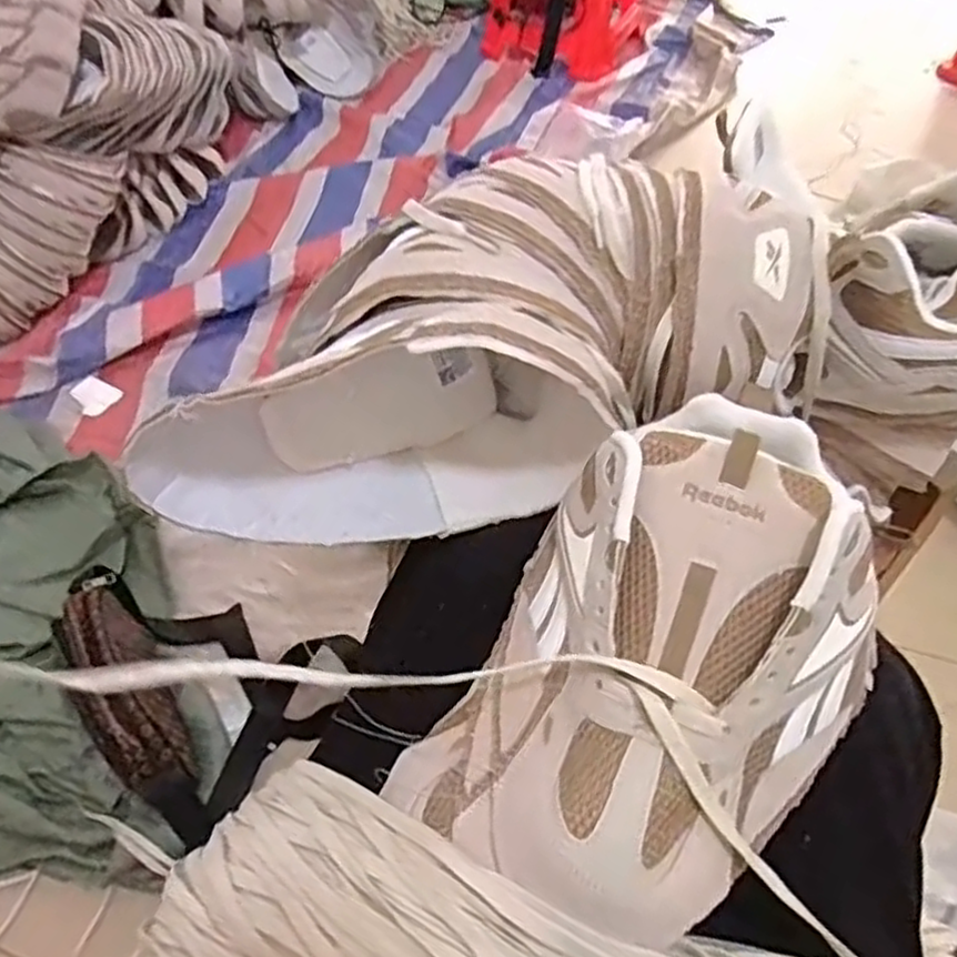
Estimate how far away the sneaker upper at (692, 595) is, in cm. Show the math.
Edges: (816, 436), (530, 891)
True span: about 23.4 cm
Span in pixels = sqrt((816 - 530)^2 + (891 - 436)^2) = 537 px
Focal length: about 790 px
Distance from the camera = focal length * true span / span in pixels = 790 * 23.4 / 537 = 34.4 cm
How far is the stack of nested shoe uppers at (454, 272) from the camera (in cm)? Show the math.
Edges: (130, 489), (817, 214)
True span: about 41.9 cm
Span in pixels = sqrt((817 - 130)^2 + (489 - 214)^2) = 740 px
Distance from the camera = focal length * true span / span in pixels = 790 * 41.9 / 740 = 44.7 cm
